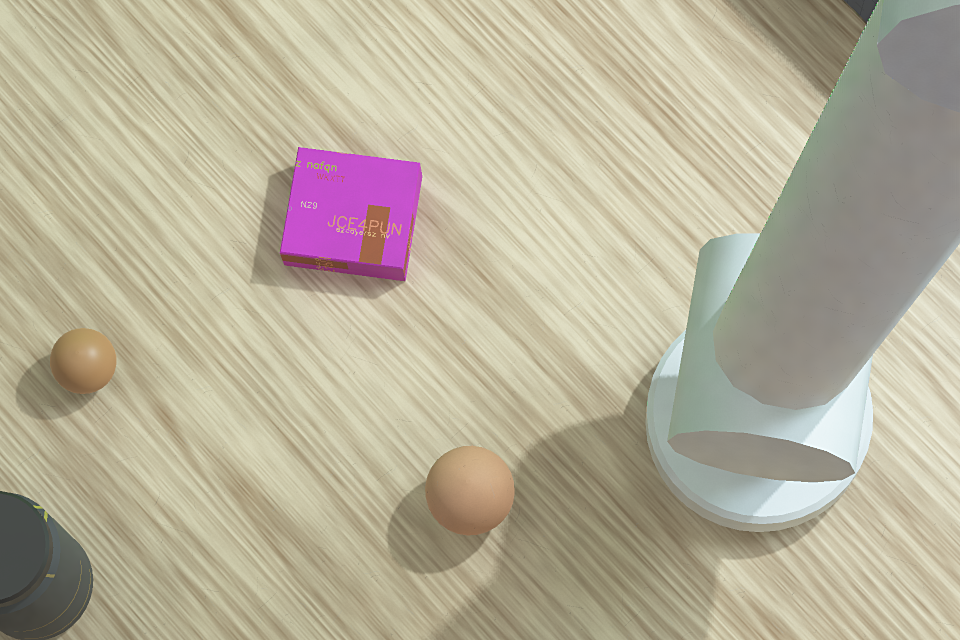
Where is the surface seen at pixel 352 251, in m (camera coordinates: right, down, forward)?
(-0.083, -0.045, 1.646)

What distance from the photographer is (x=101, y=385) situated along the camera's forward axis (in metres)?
1.635

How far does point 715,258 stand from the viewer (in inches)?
57.70

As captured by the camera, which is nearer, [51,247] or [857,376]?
[857,376]

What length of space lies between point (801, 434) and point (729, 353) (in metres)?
0.064

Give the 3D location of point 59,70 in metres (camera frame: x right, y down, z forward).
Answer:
(-0.286, -0.169, 1.719)

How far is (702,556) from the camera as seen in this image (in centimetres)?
161.5

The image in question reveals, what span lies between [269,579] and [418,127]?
0.320 m

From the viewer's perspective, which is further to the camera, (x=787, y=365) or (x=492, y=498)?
(x=492, y=498)

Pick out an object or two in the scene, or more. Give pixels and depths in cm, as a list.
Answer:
- ball [83,361]: 162.0 cm

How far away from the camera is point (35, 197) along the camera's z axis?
5.562ft

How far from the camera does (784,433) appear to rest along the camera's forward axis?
4.632ft

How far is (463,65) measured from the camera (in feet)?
5.610

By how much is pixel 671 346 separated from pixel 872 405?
0.138 meters

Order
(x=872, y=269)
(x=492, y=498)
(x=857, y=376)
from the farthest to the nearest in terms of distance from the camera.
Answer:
(x=492, y=498), (x=857, y=376), (x=872, y=269)

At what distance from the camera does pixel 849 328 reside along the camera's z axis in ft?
4.074

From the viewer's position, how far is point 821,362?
1311mm

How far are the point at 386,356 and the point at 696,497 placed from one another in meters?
0.226
